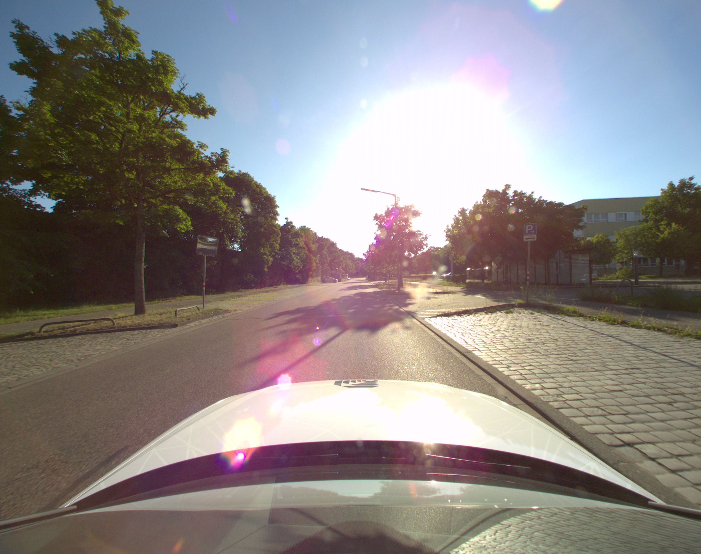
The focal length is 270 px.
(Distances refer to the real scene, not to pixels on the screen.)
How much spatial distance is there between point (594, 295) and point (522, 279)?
1956 centimetres

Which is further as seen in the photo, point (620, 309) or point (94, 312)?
point (94, 312)

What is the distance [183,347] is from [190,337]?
127 cm

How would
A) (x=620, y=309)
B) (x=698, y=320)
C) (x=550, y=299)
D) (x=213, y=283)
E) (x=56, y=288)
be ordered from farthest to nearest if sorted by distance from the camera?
(x=213, y=283) > (x=56, y=288) > (x=550, y=299) > (x=620, y=309) > (x=698, y=320)

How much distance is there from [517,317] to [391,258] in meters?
22.6

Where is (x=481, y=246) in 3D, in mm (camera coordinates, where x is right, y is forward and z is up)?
(13476, 27660, 3062)

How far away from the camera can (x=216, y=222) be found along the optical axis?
20040 millimetres

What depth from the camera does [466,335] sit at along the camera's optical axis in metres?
6.40

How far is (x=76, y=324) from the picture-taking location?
346 inches

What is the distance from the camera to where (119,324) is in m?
8.61

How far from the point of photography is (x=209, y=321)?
10305 mm

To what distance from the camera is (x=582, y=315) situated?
8.29 m

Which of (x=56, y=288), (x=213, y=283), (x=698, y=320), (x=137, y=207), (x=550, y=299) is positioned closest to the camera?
(x=698, y=320)

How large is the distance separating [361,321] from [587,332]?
581 centimetres

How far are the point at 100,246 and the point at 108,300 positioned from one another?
11.6 ft

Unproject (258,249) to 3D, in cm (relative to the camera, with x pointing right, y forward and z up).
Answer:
(-1026, 3019, 300)

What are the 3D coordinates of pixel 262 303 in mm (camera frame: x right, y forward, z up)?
(-5383, 16564, -1631)

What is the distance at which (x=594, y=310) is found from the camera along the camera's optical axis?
7819mm

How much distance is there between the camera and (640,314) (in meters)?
7.49

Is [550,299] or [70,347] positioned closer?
[70,347]

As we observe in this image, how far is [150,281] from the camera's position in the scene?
1896 cm

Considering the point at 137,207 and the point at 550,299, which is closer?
the point at 137,207

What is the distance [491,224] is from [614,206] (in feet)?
182
